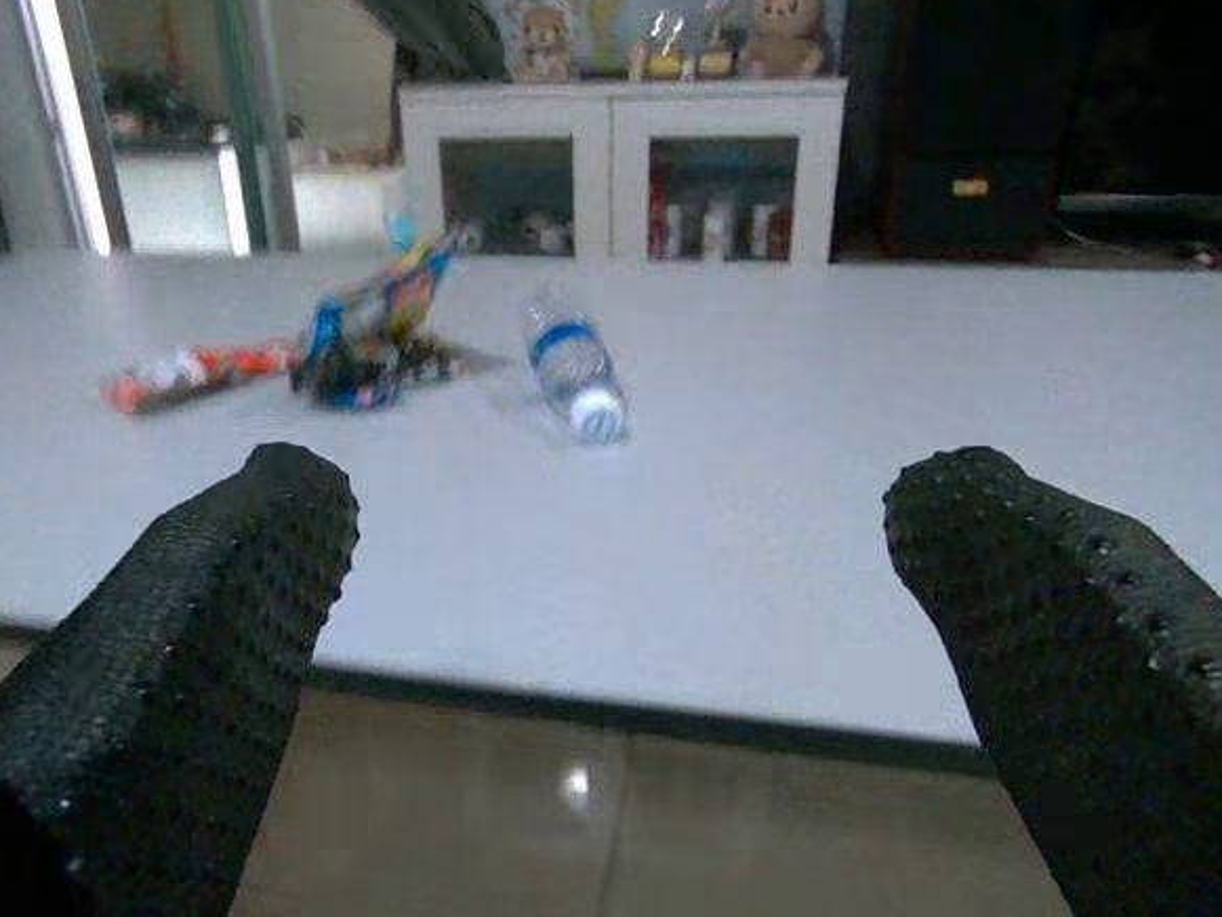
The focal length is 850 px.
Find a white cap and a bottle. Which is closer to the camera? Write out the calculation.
White cap: pixel (596, 411), depth ≈ 49.3 cm
Bottle: pixel (566, 354), depth ≈ 55.0 cm
Compare the depths: 49.3 < 55.0
Closer: white cap
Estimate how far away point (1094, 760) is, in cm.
7.0
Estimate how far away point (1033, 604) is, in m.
0.078
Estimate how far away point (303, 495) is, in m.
0.089
